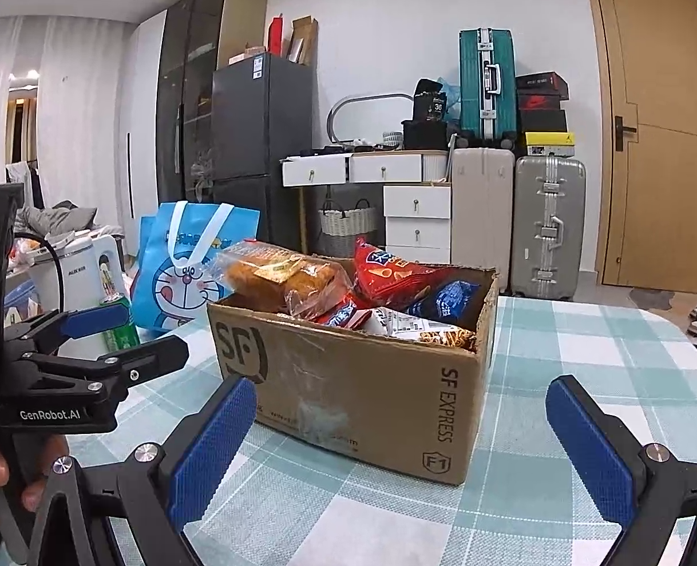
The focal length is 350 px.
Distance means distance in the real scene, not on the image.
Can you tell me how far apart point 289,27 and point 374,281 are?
338.4 cm

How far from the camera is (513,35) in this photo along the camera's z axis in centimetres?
203.2

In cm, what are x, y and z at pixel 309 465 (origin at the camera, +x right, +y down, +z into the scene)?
(-3.5, 14.4, 25.2)

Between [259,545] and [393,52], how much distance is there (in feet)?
9.996

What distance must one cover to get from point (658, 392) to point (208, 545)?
44.2 cm

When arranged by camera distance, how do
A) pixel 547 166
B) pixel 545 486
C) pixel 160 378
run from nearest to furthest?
pixel 545 486
pixel 160 378
pixel 547 166

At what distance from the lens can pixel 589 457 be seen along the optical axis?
6.6 cm

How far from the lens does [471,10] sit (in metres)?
2.053

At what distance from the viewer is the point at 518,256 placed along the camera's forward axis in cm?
197.1

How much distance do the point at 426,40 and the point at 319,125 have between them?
1.180m

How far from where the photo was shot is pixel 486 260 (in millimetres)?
2083

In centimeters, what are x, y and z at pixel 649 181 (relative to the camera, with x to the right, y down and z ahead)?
(240.7, -84.8, 198.6)

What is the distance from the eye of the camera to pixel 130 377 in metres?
0.149

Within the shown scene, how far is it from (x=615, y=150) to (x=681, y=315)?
1.408 meters

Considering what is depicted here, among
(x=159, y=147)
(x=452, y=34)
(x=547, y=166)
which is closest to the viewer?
(x=547, y=166)

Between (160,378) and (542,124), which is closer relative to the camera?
(160,378)

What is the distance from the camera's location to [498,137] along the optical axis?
1852 millimetres

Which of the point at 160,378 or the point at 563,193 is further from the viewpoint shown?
the point at 563,193

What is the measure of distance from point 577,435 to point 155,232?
80.8cm

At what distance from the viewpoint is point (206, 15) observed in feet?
7.945

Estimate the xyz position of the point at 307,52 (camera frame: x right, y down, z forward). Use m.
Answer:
(-0.433, -2.003, 2.595)

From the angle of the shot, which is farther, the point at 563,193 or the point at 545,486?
the point at 563,193

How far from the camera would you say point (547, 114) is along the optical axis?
1795 mm
